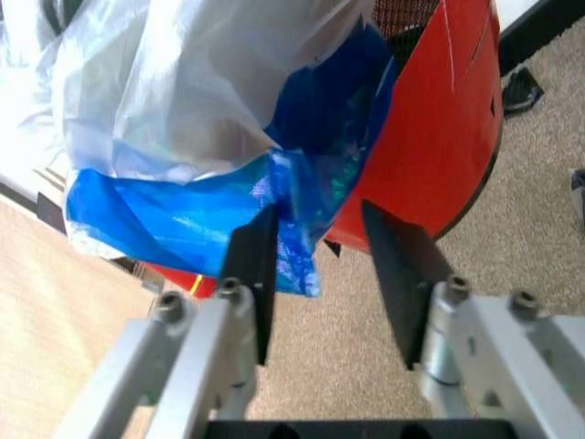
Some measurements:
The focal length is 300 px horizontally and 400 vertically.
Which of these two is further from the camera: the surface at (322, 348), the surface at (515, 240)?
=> the surface at (322, 348)
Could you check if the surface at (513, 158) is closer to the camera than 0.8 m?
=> yes
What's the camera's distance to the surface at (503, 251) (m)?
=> roughly 0.350 m
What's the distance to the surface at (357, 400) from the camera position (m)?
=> roughly 0.437 m
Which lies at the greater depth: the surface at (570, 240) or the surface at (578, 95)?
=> the surface at (578, 95)
